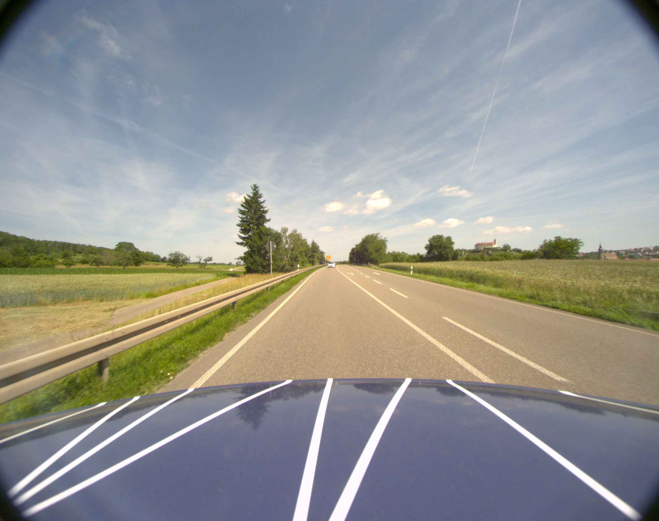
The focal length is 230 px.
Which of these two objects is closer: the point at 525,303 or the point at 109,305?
the point at 525,303

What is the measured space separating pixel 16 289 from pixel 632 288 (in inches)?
1595

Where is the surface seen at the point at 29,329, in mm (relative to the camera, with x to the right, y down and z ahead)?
(-16550, 3665, 12720)

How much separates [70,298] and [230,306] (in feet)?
80.7

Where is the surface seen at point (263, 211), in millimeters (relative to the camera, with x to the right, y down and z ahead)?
(-15693, -11971, 53931)

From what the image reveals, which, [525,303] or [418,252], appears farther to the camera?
[418,252]

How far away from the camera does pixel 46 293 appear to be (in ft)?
65.1

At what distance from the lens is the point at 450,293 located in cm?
1143

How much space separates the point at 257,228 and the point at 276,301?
4891 centimetres

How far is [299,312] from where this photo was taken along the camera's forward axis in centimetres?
770

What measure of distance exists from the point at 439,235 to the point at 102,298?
71.6 meters

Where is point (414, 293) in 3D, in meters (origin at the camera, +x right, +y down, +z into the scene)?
(4.18, 1.50, 11.55)

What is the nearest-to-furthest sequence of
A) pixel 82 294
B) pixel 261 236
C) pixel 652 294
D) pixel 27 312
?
1. pixel 652 294
2. pixel 27 312
3. pixel 82 294
4. pixel 261 236

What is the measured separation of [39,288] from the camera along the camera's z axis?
2050 cm

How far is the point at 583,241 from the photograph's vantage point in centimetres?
5987

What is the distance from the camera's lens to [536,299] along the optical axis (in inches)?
330

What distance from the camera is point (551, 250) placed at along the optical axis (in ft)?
218

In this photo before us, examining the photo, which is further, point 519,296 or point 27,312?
point 27,312

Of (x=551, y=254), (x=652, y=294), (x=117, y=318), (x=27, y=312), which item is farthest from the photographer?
(x=551, y=254)

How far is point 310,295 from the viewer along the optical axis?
11.3 metres

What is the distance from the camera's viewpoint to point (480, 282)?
1593cm

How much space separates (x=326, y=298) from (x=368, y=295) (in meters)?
2.00

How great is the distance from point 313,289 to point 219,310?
8.19 m
